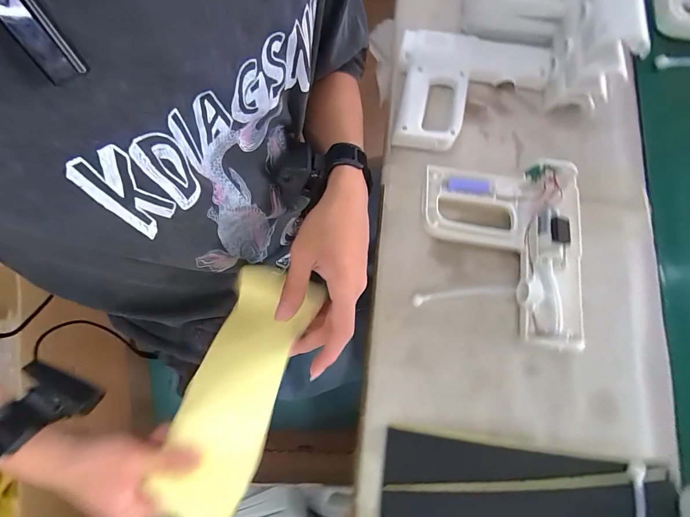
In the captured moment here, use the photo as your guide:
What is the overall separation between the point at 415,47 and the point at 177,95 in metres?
0.379

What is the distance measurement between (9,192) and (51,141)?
0.031m

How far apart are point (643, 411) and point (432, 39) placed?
525mm

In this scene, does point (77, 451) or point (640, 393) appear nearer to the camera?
point (77, 451)

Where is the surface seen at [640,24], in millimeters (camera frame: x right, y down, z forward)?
(318, -252, 364)

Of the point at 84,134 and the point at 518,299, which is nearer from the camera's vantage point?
the point at 84,134

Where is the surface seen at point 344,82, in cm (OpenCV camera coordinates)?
(0.0, -21.0, 40.4)

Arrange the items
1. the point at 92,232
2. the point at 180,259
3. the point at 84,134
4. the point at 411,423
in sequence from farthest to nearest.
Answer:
the point at 411,423, the point at 180,259, the point at 92,232, the point at 84,134

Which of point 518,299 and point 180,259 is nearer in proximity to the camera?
point 180,259

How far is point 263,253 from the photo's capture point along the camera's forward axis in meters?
0.384

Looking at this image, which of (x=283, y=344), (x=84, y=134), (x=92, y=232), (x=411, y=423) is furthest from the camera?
(x=411, y=423)

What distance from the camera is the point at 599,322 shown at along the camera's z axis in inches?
15.89

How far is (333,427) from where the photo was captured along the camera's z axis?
830mm

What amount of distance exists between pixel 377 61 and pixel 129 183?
49.9cm

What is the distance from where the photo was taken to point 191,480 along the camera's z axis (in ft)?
1.074

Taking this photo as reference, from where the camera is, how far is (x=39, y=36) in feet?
0.433

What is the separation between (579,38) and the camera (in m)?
0.399

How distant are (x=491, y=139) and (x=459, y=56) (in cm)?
12.9

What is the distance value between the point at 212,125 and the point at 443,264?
0.974ft

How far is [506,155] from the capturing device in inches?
18.06

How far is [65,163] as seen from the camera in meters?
0.168

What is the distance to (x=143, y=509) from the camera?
0.319m

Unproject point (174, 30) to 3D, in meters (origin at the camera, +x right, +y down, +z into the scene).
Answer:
(-0.095, -0.126, 0.188)
